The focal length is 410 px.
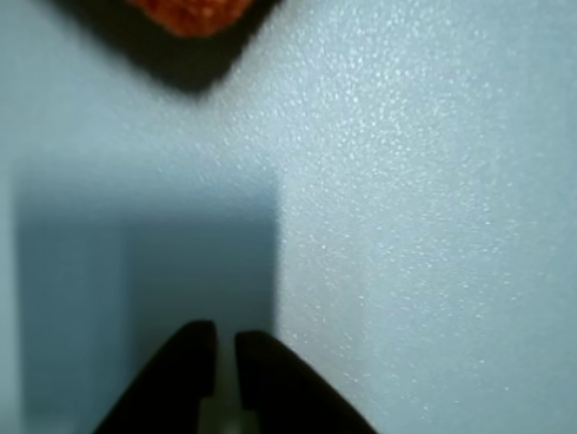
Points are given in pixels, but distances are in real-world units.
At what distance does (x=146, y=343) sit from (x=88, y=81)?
0.174ft

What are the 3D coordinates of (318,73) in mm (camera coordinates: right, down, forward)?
(6, -27, 79)

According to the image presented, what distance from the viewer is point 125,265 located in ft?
0.26

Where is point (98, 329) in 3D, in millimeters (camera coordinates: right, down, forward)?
(-39, 23, 81)

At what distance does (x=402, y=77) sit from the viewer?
0.08 m

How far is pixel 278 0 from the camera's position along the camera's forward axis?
7.8 cm

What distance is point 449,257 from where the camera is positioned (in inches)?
3.26

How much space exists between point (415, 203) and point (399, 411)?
0.141 feet

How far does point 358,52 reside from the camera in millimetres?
79

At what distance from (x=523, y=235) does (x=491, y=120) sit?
23mm

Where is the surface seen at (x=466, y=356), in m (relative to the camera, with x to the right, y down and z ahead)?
(0.036, 0.028, 0.085)

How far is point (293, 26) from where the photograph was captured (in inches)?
3.08

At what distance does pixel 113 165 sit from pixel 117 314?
0.099 ft

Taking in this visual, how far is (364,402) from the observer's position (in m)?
0.09

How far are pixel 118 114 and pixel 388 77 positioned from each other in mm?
52

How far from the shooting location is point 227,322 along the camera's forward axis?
0.270 feet

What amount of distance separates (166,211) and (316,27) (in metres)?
0.04

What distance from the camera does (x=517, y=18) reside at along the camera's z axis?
0.08m
